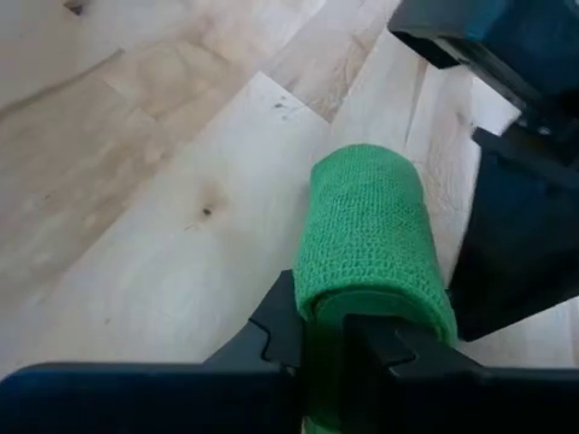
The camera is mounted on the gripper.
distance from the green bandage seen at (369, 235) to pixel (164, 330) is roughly 2 in
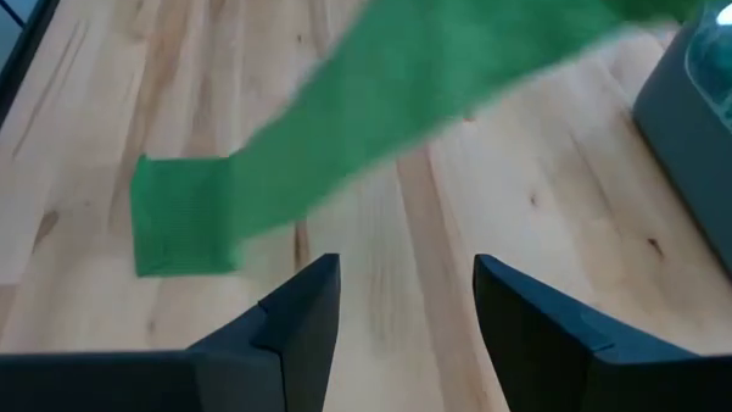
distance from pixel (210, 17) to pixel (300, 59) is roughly 4 in
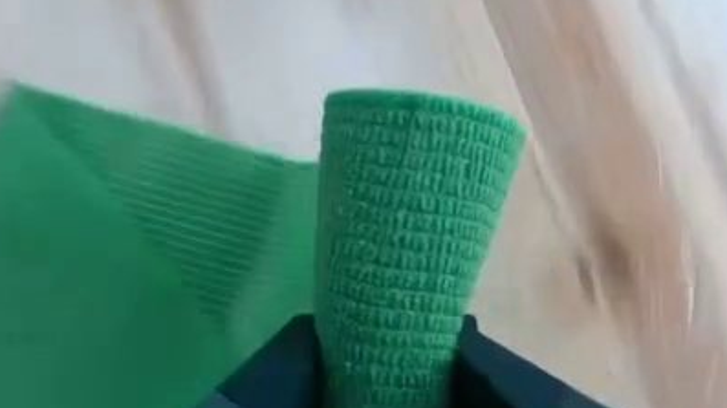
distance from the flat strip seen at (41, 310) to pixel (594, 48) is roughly 7 in
